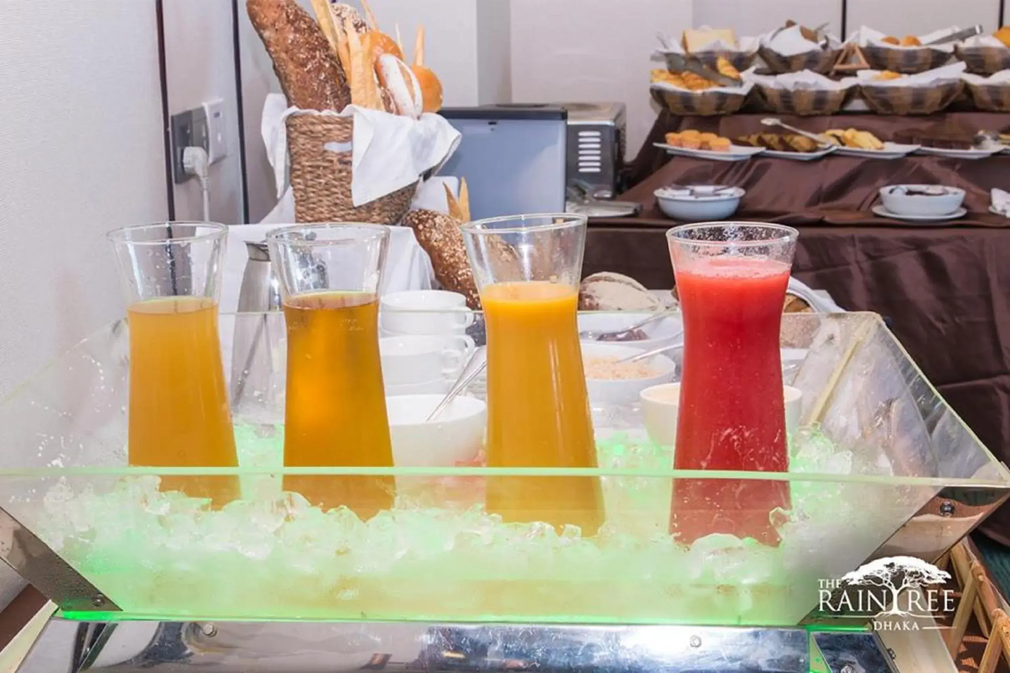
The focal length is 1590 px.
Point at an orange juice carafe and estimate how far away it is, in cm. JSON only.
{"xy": [536, 369], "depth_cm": 125.1}
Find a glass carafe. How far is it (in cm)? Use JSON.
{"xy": [730, 376], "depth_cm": 125.3}
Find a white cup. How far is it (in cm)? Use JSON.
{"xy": [669, 410], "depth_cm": 139.4}
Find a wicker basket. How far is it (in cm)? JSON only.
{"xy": [332, 175], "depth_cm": 207.3}
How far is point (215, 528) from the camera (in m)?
1.217
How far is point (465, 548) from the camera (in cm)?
120.0
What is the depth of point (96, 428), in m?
1.403
